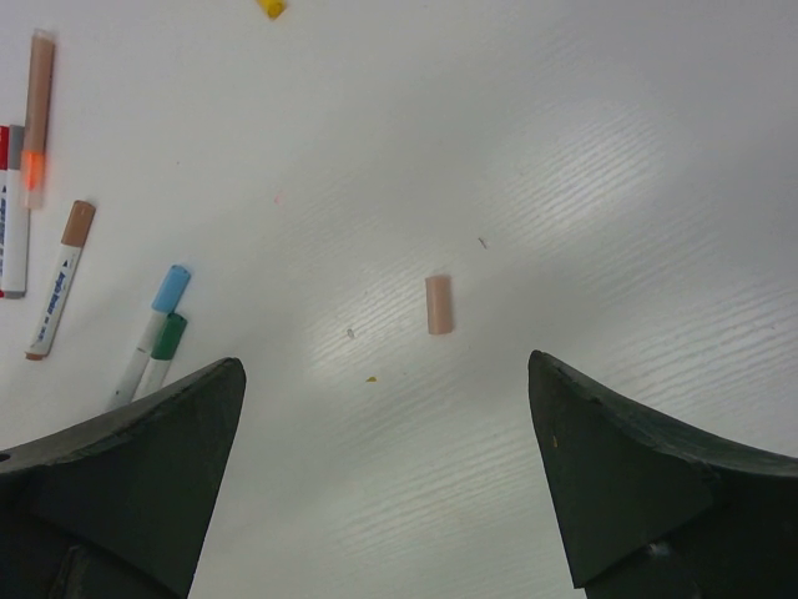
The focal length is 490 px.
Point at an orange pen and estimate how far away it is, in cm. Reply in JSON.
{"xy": [43, 49], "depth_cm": 32.6}
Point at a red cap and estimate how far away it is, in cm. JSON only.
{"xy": [4, 130], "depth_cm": 33.8}
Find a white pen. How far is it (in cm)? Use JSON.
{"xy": [176, 281], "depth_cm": 31.4}
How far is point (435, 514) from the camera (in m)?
0.28
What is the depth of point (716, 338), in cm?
23.2
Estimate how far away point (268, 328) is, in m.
0.30
